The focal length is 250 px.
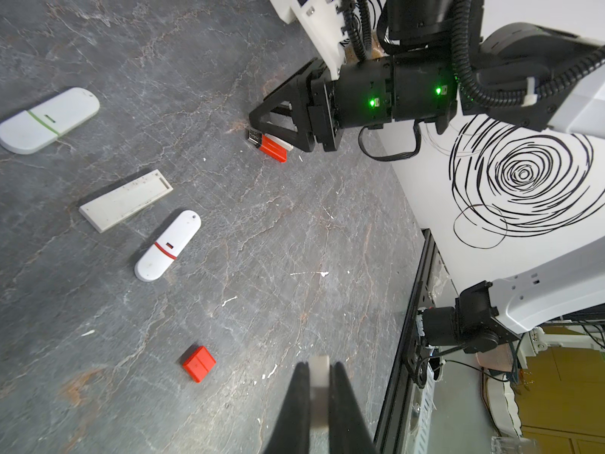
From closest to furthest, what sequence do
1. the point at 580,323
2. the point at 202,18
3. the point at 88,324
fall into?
the point at 88,324 < the point at 202,18 < the point at 580,323

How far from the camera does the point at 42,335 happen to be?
0.14 metres

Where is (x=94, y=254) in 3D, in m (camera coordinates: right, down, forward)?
(-0.130, 0.016, 0.168)

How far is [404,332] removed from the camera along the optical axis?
0.43m

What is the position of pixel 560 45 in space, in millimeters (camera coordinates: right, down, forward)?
(186, -123, 172)

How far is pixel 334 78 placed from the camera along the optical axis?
242 millimetres

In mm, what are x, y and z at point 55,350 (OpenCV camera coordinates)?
(-133, 62, 145)

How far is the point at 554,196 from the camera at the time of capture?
20.99 inches

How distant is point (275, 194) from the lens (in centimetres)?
29.8

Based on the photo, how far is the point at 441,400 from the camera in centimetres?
45.8

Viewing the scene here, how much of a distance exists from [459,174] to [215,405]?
0.67 meters

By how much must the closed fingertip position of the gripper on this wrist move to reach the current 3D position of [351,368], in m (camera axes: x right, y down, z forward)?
(0.056, 0.113, 0.217)

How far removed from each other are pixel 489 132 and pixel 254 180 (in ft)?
1.84

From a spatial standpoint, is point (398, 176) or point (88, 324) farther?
point (398, 176)

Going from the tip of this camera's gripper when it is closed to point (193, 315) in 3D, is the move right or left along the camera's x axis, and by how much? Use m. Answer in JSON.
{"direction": "left", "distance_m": 0.088}

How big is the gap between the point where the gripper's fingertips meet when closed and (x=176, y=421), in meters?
0.14

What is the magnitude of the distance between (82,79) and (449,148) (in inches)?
25.98

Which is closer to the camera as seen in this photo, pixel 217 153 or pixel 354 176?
pixel 217 153

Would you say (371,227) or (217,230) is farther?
(371,227)

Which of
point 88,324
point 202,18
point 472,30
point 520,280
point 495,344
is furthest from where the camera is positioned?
point 495,344

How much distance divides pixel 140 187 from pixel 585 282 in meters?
0.49

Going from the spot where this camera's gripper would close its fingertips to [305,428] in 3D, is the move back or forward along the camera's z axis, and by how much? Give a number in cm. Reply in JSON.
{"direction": "back", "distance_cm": 3.1}

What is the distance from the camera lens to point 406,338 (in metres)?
0.42

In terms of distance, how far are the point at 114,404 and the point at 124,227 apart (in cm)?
10.2

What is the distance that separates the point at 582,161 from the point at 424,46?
0.54 m

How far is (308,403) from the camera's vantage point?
2.86 inches

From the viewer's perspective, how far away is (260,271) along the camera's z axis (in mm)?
254
